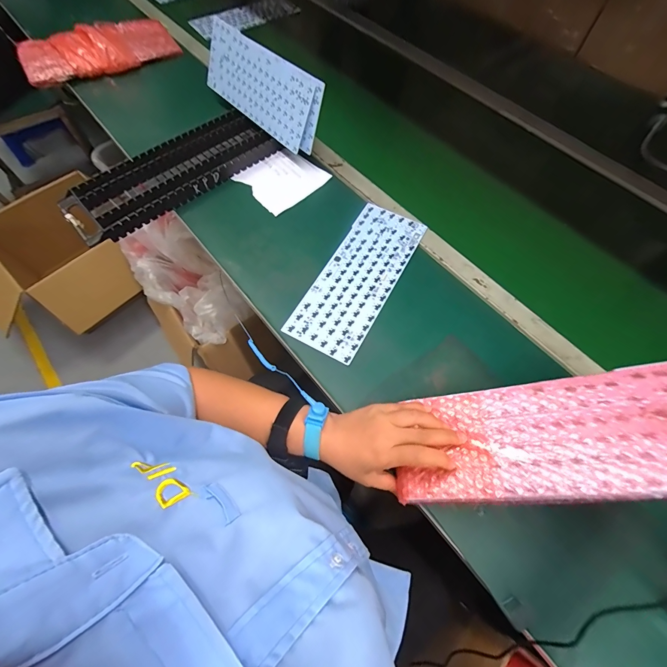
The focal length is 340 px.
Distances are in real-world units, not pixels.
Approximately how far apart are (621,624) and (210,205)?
0.83 m

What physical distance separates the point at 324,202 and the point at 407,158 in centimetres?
89.2

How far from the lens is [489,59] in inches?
41.80

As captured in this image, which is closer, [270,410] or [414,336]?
[270,410]

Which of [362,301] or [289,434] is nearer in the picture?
[289,434]

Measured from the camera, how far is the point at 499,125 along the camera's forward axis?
1.18 meters

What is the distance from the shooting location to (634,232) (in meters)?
1.09

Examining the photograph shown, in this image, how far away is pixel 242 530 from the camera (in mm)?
238

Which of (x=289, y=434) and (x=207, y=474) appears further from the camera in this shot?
(x=289, y=434)

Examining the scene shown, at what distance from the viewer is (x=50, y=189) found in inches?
47.86

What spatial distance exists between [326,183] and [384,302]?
297 millimetres

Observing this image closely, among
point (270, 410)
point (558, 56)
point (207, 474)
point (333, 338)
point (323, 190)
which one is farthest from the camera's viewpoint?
point (558, 56)

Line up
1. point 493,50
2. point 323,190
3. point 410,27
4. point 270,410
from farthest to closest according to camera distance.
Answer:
point 410,27, point 493,50, point 323,190, point 270,410

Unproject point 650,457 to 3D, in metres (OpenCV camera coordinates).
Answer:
(0.297, 0.116, 0.314)

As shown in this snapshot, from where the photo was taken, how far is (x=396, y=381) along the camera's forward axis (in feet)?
1.60

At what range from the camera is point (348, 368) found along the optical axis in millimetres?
498

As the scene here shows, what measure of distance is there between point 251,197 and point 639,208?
1228 millimetres

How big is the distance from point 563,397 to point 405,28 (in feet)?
4.62

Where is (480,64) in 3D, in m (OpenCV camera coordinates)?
(0.477, -0.872, 1.088)

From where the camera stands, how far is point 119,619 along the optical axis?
15.8 centimetres

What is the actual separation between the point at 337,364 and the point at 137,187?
0.52m

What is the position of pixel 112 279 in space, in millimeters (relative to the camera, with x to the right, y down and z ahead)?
(-765, -188, 1163)

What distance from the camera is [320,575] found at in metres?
0.25
